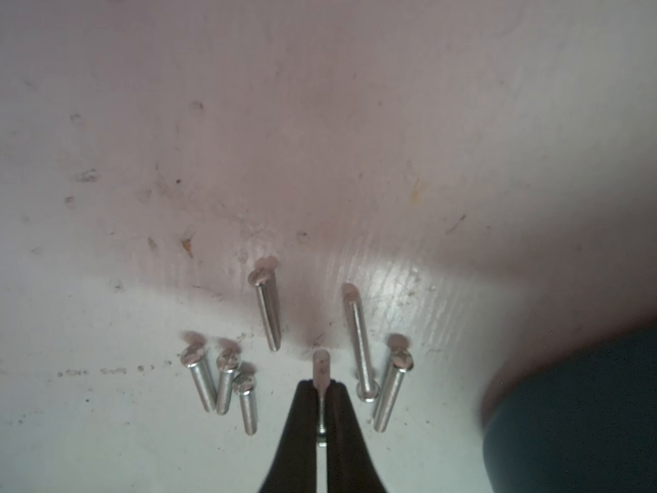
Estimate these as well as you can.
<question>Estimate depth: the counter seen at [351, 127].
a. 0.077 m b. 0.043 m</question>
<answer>a</answer>
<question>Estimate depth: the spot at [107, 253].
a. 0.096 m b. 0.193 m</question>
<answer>a</answer>
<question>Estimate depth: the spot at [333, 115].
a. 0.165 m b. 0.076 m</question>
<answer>b</answer>
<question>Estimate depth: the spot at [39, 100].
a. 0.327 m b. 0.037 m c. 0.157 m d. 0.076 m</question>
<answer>d</answer>
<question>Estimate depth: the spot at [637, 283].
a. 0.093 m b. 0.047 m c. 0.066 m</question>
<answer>a</answer>
